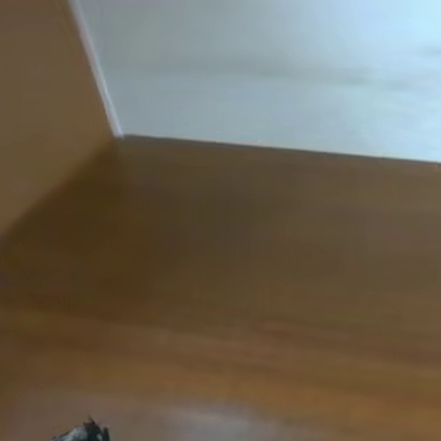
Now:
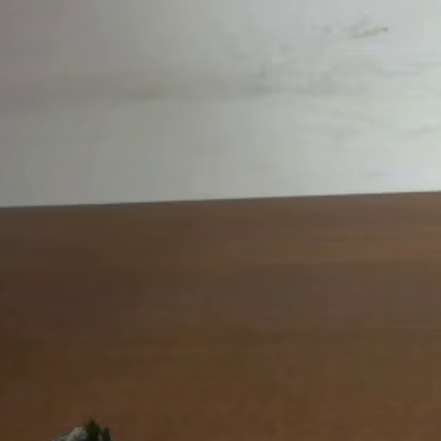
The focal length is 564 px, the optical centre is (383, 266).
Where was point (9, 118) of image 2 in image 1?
[177, 78]
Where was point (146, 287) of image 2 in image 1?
[275, 212]
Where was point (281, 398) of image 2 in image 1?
[364, 289]
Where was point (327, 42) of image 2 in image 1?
[408, 55]
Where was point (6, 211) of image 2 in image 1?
[164, 141]
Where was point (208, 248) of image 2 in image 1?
[312, 189]
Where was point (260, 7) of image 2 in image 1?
[365, 26]
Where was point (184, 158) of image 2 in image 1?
[295, 120]
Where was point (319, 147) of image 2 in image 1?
[391, 125]
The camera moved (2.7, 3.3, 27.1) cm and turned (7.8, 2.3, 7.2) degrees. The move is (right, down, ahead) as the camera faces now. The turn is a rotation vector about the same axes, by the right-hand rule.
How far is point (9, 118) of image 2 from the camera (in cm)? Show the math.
Match in image 1: (177, 78)
Lens distortion: too large to triangulate
Depth by eye: about 59.7 cm
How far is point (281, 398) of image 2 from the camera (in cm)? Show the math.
Match in image 1: (364, 289)
Lens distortion: small
Without the rotation = (364, 289) rotated by (-7.8, -2.3, -7.2) degrees = (349, 370)
Parallax in x = 349 - 281 = 68 px
Pixels from centre = 349 - 383 = -34 px
Depth = (focal length * move right - pixels from centre * move ahead) / parallax = (564 * 2.7 - (-34) * 27.1) / 68 = (1522.8 - (-921.4)) / 68 = 2444.2 / 68 = 35.9 cm
